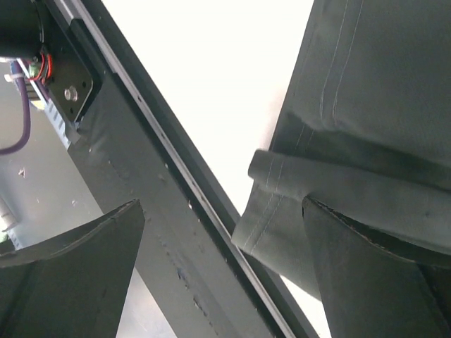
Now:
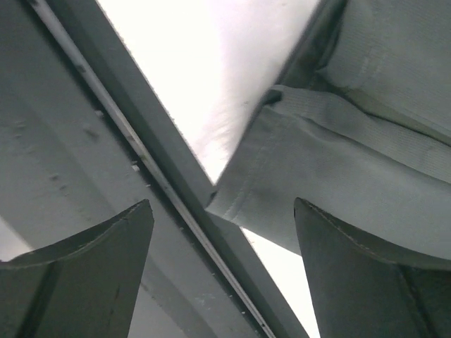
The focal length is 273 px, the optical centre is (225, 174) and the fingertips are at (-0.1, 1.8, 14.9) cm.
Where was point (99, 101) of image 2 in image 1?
[169, 156]
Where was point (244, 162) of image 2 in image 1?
[259, 203]
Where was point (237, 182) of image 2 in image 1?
[253, 220]
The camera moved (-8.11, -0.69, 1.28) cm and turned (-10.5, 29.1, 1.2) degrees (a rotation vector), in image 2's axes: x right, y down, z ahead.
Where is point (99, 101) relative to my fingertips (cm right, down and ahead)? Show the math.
Match in image 1: (169, 156)
Lens distortion: small
Without the rotation = (169, 156) rotated by (10.5, -29.1, -1.2) degrees = (-17, 93)
Shift in x = -17 − 99 = -116 px
Pixels from centre = -17 − 225 = -242 px
Depth = (focal length × move right − pixels from centre × move ahead) / shift = (273 × (-8.11) − (-242) × 1.28) / (-116) = (-2214.03 − (-309.76)) / (-116) = -1904.27 / (-116) = 16.4 cm
Right of the camera ≈ -7.7 cm
Down from the camera ≈ -4.5 cm
From the fingertips = (right, down, depth) − fingertips = (-7.7, -4.5, 16.4) − (-0.1, 1.8, 14.9) = (-7.6, -6.3, 1.5) cm
Between the fingers? no
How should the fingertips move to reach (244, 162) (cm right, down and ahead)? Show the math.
Match in image 1: (259, 203)
Lens distortion: small
Without the rotation = (259, 203) rotated by (10.5, -29.1, -1.2) degrees = (114, 153)
Shift in x = 114 − 244 = -130 px
Pixels from centre = 114 − 225 = -111 px
Depth = (focal length × move right − pixels from centre × move ahead) / shift = (273 × (-8.11) − (-111) × 1.28) / (-130) = (-2214.03 − (-142.08)) / (-130) = -2071.95 / (-130) = 15.9 cm
Right of the camera = (x − centre x) × depth / focal length = (244 − 225) × 15.9 / 273 = 1.1 cm
Down from the camera = (y − centre y) × depth / focal length = (162 − 174) × 15.9 / 273 = -0.7 cm
From the fingertips = (right, down, depth) − fingertips = (1.1, -0.7, 15.9) − (-0.1, 1.8, 14.9) = (1.2, -2.5, 1.0) cm
Between the fingers? no
